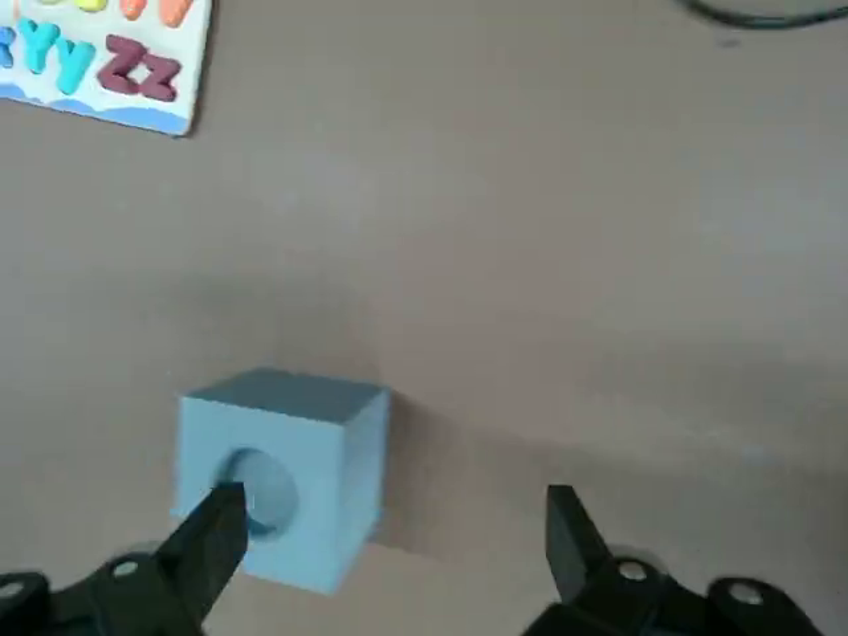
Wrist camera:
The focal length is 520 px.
In the pointing direction, the distance still to close between the jaws and the blue toy is 9.3 cm.
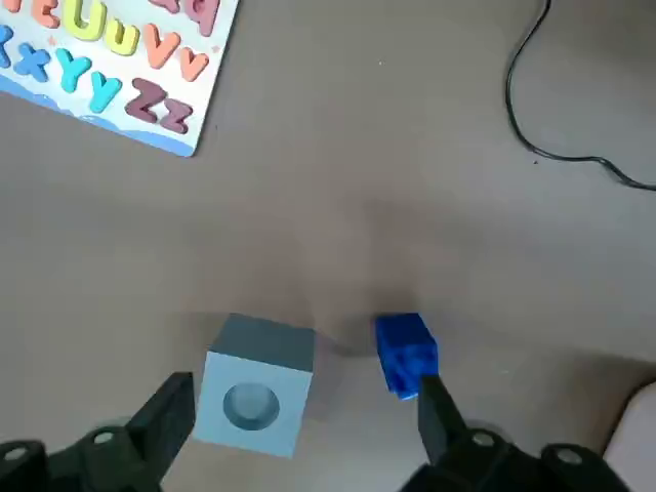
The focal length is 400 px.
In the pointing direction, the distance still to close between the jaws and the blue toy at [406, 343] is 19.5 cm.
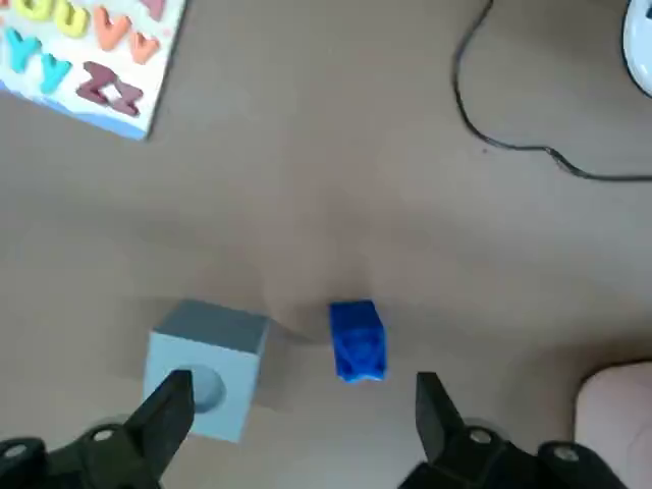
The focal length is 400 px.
In the pointing direction, the distance still to close between the jaws and the grey cube-shaped block is 17.3 cm.
